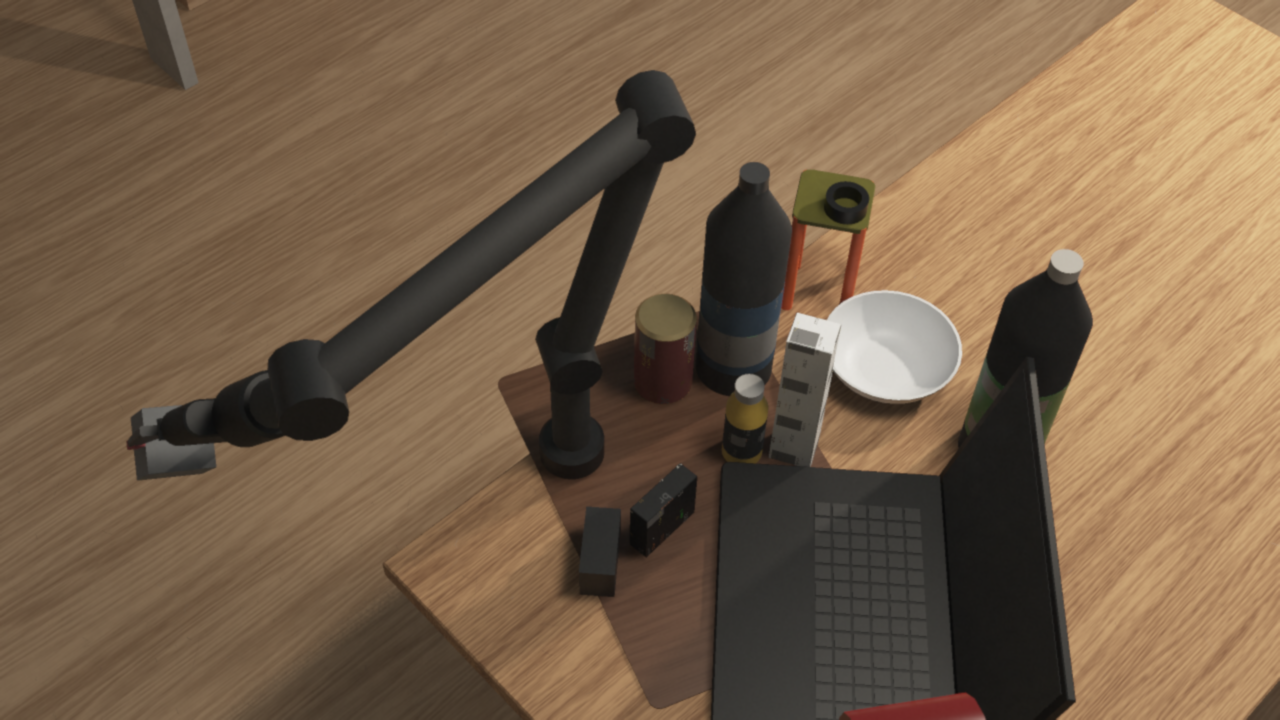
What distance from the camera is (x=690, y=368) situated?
1.624 meters

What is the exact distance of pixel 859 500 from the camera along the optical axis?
5.136 ft

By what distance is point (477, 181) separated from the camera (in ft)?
8.974

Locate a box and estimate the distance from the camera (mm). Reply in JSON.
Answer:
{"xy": [662, 510], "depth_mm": 1489}

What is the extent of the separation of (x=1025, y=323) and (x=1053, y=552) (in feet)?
0.793

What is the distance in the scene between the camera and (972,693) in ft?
4.556

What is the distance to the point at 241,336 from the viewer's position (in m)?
2.503

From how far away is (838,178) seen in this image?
1.656 m

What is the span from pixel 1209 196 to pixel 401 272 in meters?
1.355

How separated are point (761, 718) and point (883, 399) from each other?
0.391 meters

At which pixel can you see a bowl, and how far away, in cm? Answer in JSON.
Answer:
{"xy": [894, 346], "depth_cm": 170.6}

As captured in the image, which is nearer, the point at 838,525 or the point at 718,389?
the point at 838,525

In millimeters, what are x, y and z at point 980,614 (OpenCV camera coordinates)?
(325, 243, 1406)

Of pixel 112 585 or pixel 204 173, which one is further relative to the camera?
pixel 204 173

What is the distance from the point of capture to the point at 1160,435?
164.0 cm

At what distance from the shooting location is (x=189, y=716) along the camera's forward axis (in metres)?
2.084

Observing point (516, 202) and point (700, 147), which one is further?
point (700, 147)

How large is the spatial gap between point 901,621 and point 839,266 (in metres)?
0.486

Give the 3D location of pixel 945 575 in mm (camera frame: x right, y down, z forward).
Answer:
(313, 221, 1512)
